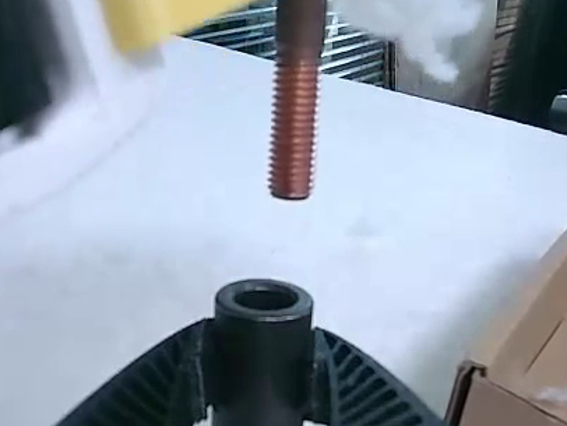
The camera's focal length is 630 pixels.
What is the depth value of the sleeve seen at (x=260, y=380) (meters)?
0.121m

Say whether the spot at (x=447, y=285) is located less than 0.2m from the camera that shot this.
no

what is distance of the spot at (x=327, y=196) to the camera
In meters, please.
0.323m

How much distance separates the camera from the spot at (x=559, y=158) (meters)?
0.380m

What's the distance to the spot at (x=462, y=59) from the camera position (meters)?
1.295m

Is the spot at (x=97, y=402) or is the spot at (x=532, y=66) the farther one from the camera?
the spot at (x=532, y=66)

